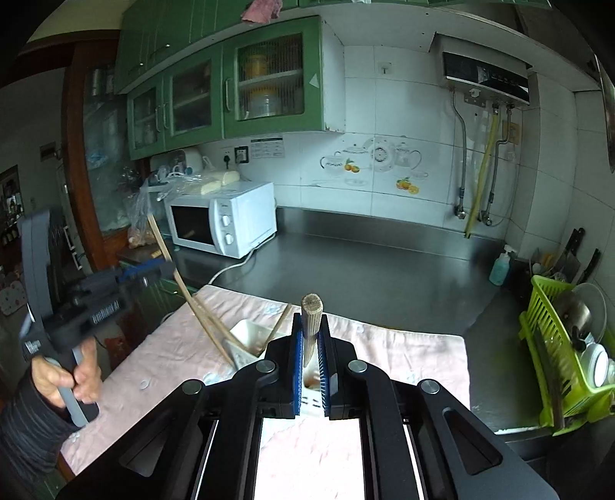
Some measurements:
distance point (123, 183) and the white holder at (245, 333) -> Roughly 133.1 cm.
what depth is point (347, 74) at -> Roughly 72.9 cm.
Which of the two, point (240, 307) or the white microwave, is further from the camera? -> The white microwave.
Is there a soap bottle in this image? Answer yes or no. -> yes
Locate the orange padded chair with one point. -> I don't see any orange padded chair in this image.
Which is closer to the camera if you compare point (339, 410) and point (169, 89)? -> The nearer one is point (339, 410).
